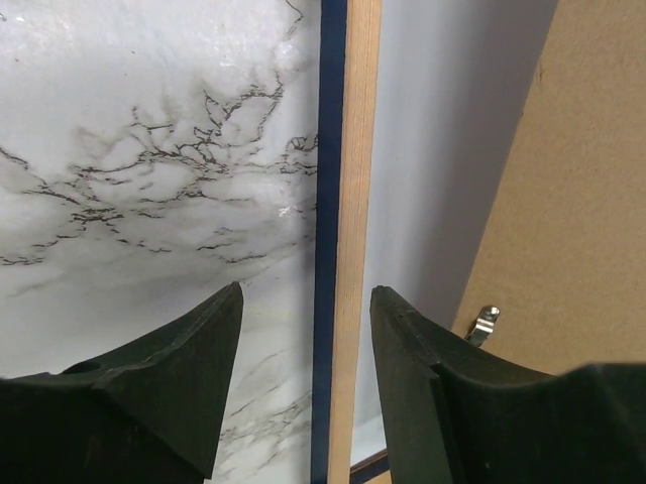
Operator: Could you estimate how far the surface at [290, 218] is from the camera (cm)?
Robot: It's about 17.4 cm away.
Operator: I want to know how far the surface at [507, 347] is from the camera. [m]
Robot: Estimated at 0.174 m.
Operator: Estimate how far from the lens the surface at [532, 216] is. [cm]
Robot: Roughly 15.3 cm from the viewpoint.
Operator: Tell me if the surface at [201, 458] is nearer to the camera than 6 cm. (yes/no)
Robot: no
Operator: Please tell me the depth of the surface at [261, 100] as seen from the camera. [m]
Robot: It's 0.151 m away.
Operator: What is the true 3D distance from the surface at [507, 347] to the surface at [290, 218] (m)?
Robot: Roughly 0.112 m.
